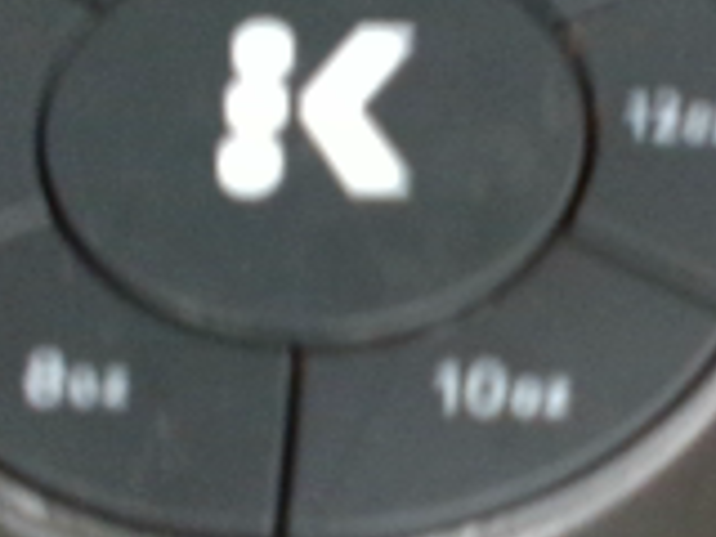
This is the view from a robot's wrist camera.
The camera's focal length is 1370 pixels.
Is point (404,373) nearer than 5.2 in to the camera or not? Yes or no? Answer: Yes.
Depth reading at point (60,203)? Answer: 3.7 in.
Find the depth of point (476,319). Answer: 3.5 in.
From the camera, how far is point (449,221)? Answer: 3.7 in.
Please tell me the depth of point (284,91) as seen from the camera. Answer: 3.9 in.
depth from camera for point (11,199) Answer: 3.7 in.
